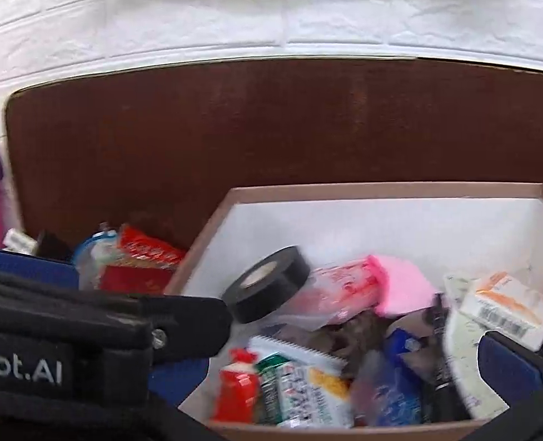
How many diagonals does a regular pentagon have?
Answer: A regular pentagon has five diagonals.
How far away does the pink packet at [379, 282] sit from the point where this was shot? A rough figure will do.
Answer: 0.31 m
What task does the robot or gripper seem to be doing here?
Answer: Picking or sorting items in a box
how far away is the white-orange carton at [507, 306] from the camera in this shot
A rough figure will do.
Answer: 0.25 m
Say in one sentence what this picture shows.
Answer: A gripper is held near an open box full of mixed small items, in front of a dark brown panel and a white wall.
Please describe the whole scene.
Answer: An open box with white inner walls holds a jumble of small items, including a roll of black tape, colourful packets and a small white and orange carton. Dark gripper fingers reach in from the lower left and the right edge, and more items lie to the left of the box. Behind it are a dark brown panel and a white wall with a brick-like pattern.
